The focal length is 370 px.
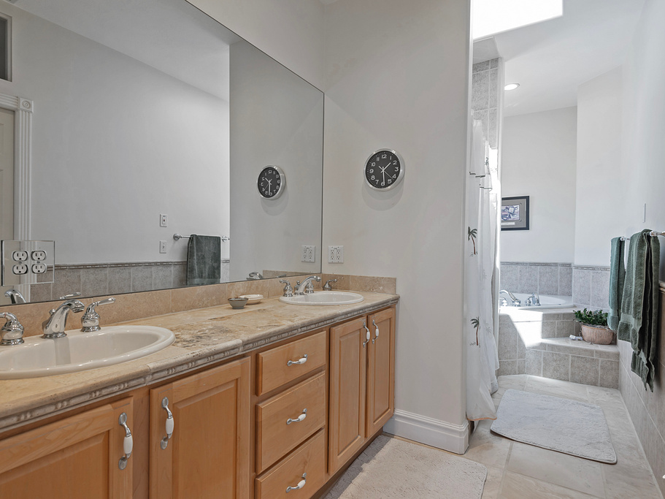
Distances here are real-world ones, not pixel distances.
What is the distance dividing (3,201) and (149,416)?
78 centimetres

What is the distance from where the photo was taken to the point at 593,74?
3.78m

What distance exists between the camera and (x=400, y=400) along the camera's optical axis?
7.51 ft

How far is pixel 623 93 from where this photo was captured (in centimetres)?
345

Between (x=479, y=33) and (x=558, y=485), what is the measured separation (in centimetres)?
312

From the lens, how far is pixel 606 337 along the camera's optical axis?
3328 mm

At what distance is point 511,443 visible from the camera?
7.35 feet

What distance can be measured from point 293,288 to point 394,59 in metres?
1.55

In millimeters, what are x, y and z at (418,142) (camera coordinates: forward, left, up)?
(2240, -512, 638)

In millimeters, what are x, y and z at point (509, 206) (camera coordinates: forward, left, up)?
(4927, -2298, 563)

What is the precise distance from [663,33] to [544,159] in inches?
107

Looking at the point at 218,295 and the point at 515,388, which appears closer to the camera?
the point at 218,295

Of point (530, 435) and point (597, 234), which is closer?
point (530, 435)

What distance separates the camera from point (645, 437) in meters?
2.12

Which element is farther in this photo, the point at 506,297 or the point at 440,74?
the point at 506,297

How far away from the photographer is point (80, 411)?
771 mm

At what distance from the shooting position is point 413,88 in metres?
2.26

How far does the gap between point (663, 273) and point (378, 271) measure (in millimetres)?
1449

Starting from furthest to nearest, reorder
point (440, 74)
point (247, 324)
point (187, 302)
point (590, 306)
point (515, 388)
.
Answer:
1. point (590, 306)
2. point (515, 388)
3. point (440, 74)
4. point (187, 302)
5. point (247, 324)

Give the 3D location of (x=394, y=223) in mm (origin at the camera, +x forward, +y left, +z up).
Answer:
(2314, -381, 158)

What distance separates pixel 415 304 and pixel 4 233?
1.92 meters

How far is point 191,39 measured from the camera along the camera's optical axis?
1.68m

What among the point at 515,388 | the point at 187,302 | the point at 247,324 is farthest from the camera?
the point at 515,388
